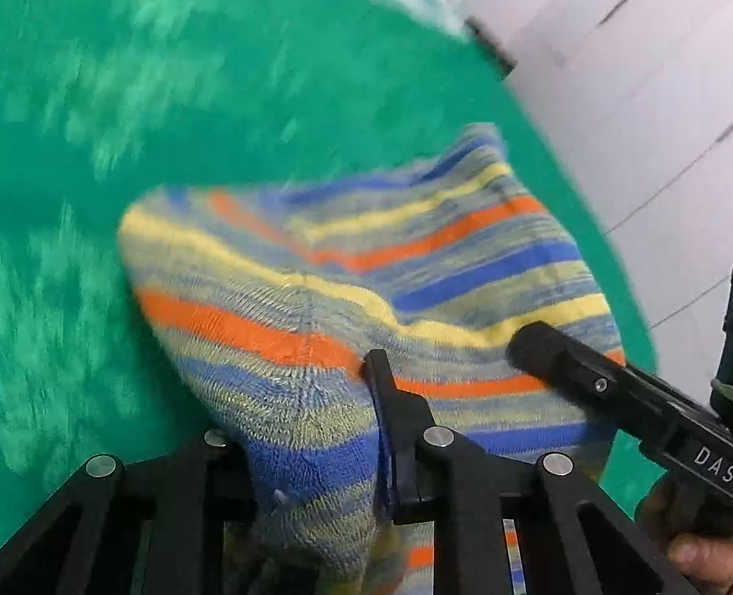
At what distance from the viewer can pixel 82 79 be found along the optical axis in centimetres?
20.2

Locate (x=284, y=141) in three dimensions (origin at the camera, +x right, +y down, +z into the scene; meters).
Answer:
(-0.064, -0.124, 0.292)

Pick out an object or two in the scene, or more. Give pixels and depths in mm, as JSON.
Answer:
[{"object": "striped knit sweater", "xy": [363, 283], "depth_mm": 173}, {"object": "green bedspread", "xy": [9, 123], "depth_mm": 154}]

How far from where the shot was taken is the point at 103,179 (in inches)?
7.33

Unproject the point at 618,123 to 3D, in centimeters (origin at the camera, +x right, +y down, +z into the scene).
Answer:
(106.0, -66.6, 126.3)

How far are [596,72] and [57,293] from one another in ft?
6.34

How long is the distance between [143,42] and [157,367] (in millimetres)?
293

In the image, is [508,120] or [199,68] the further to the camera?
[508,120]

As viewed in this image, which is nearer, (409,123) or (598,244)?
(409,123)

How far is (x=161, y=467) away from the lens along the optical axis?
0.07 meters

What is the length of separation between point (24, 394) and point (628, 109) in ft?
6.00

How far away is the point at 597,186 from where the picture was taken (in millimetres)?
1369

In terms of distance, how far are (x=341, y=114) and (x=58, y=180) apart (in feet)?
0.89

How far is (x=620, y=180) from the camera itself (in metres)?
1.28

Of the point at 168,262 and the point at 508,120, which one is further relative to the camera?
the point at 508,120

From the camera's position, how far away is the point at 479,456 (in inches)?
3.13

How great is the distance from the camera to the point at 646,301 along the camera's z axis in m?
1.19

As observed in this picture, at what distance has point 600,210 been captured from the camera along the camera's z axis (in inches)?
53.67
